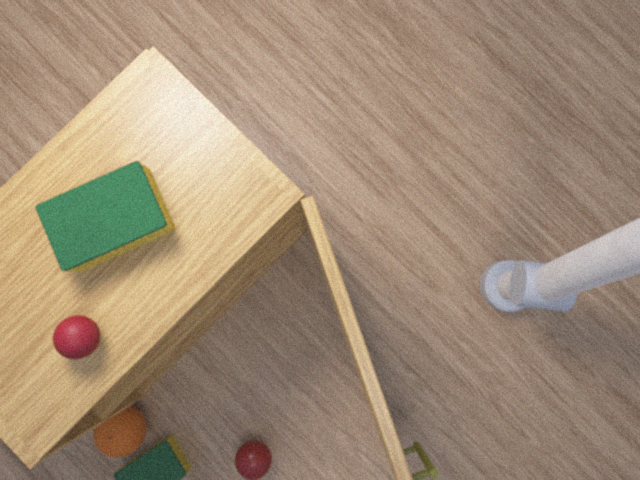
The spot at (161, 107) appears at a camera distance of 0.567m.
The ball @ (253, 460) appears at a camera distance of 0.795m.
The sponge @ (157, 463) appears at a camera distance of 0.811m.
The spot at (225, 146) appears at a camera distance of 0.563m.
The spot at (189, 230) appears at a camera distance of 0.556m.
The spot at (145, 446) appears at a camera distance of 0.851m.
